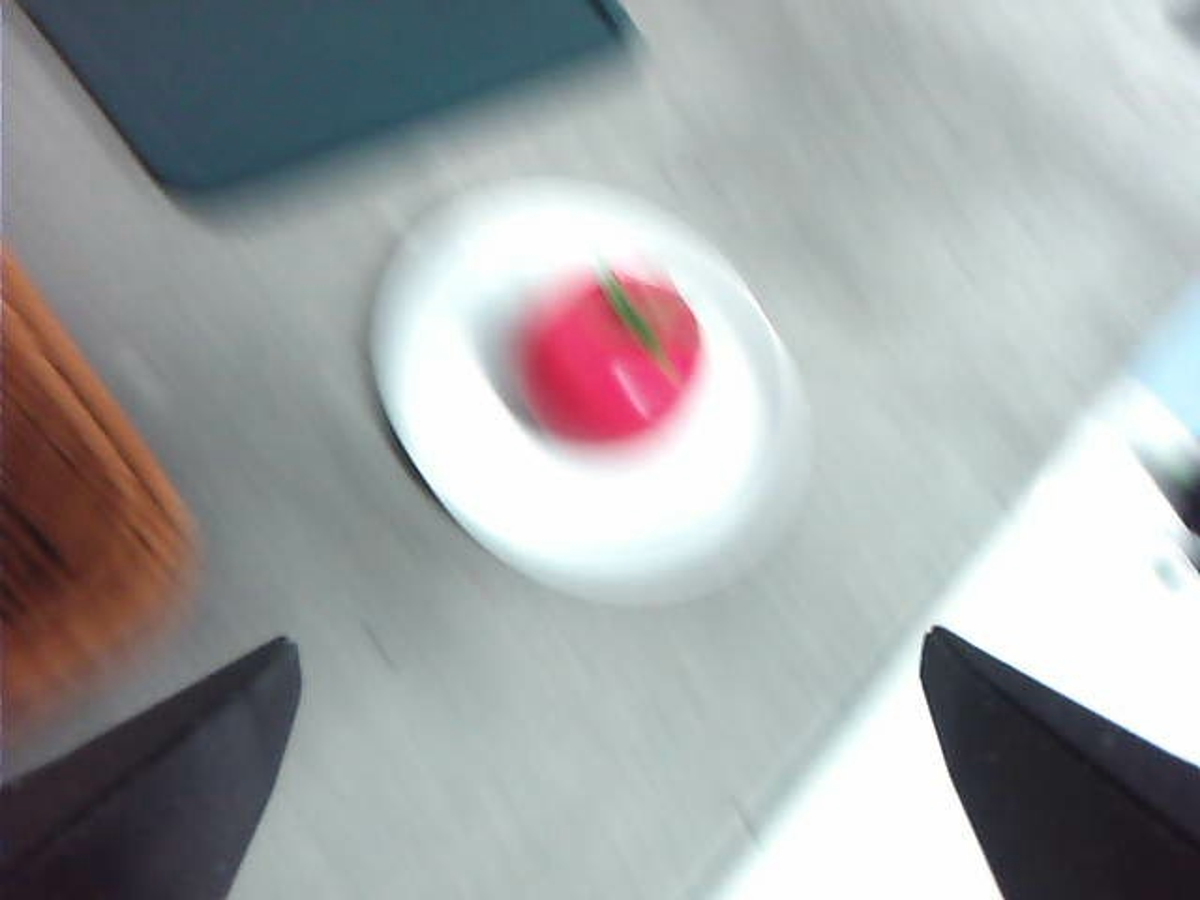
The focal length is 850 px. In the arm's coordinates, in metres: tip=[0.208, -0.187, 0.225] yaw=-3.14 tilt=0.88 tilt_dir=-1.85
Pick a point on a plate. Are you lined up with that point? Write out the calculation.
Plate: pixel (651, 520)
Going straight down, the gripper lands at: (435, 796)
Gap right in the picture ≈ 0.080 m
Gap up in the picture ≈ 0.111 m
Picture right, in the arm's axes = (cos(yaw), sin(yaw)) = (cos(-3.14), sin(-3.14)) = (-1.000, -0.002)
Picture up, in the arm's axes = (-sin(yaw), cos(yaw)) = (0.002, -1.000)
Move = gap right × picture right + gap up × picture up = 0.080 × (-1.000, -0.002) + 0.111 × (0.002, -1.000) = (-0.080, -0.111) m
Goal = tip + move = (0.208, -0.187) + (-0.080, -0.111) = (0.128, -0.298) m
Distance to move = √((-0.080)² + (-0.111)²) = 0.137 m
Lined up (within 0.02 m)? 0.137 ≥ 0.02, so no
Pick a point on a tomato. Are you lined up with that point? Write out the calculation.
Tomato: pixel (610, 342)
Going straight down, the gripper lands at: (435, 796)
Gap right in the picture ≈ 0.044 m
Gap up in the picture ≈ 0.159 m
Picture right, in the arm's axes = (cos(yaw), sin(yaw)) = (cos(-3.14), sin(-3.14)) = (-1.000, -0.002)
Picture up, in the arm's axes = (-sin(yaw), cos(yaw)) = (0.002, -1.000)
Move = gap right × picture right + gap up × picture up = 0.044 × (-1.000, -0.002) + 0.159 × (0.002, -1.000) = (-0.044, -0.159) m
Goal = tip + move = (0.208, -0.187) + (-0.044, -0.159) = (0.164, -0.346) m
Distance to move = √((-0.044)² + (-0.159)²) = 0.165 m
Lined up (within 0.02 m)? 0.165 ≥ 0.02, so no
